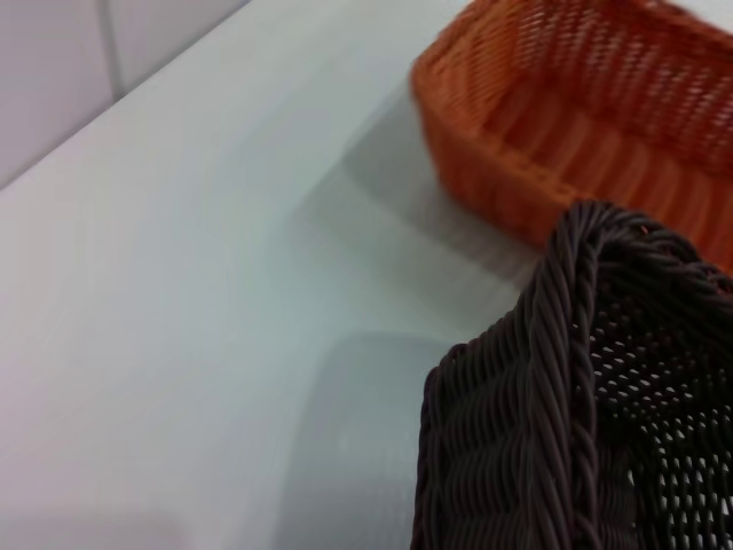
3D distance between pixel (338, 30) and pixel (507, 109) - 0.158 metres
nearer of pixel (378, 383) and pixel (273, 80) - pixel (378, 383)
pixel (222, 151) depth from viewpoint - 0.491 metres
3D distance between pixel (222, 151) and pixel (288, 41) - 0.128 metres
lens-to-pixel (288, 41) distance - 0.560 metres
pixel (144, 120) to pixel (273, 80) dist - 0.102 metres
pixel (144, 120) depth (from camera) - 0.497 metres
